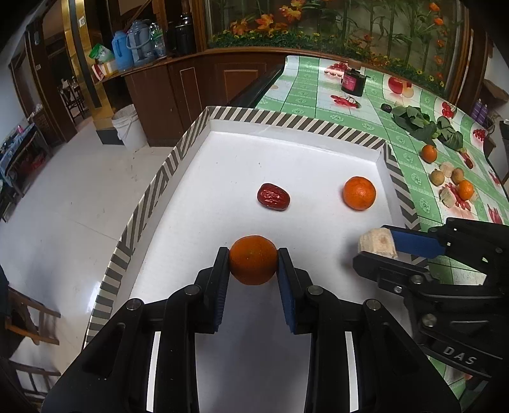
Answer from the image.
What gripper opening do I need for the red date at x=273, y=197 in mm? No need to be exact. Leave out the unit.
Answer:
20
How long is the red date at x=273, y=197, as best you can tell in mm? No need to be exact. Leave out the unit.
Answer:
28
whats closer to the camera the red date at x=273, y=197 or the beige chunk at x=377, y=241
Answer:
beige chunk
